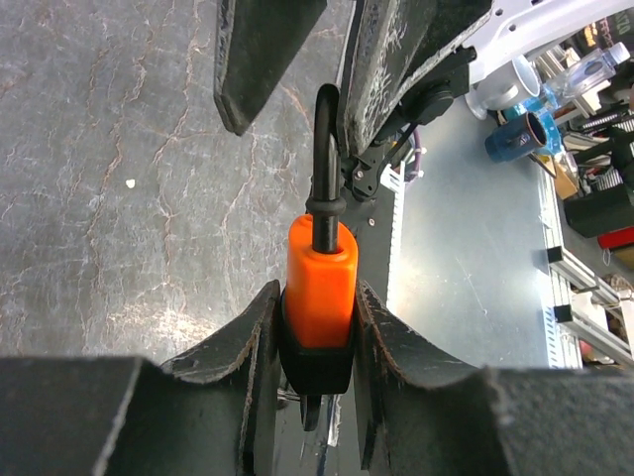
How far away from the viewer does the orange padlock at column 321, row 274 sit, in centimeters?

10.1 centimeters

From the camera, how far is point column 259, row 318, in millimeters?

101 millimeters

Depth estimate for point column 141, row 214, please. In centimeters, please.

28.4 centimeters

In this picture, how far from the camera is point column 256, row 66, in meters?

0.105 meters

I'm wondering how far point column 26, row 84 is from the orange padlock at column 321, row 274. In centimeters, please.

28.3 centimeters

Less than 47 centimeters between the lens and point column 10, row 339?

yes

